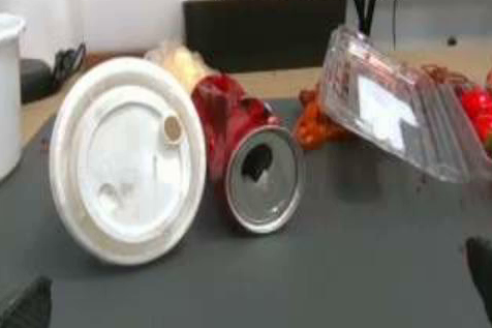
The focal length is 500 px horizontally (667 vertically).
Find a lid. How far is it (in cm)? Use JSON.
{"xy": [126, 148], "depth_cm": 27.7}
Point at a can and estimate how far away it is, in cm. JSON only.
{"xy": [253, 155], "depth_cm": 31.2}
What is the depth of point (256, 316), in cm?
25.4
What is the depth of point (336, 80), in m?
0.39
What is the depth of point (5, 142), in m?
0.41
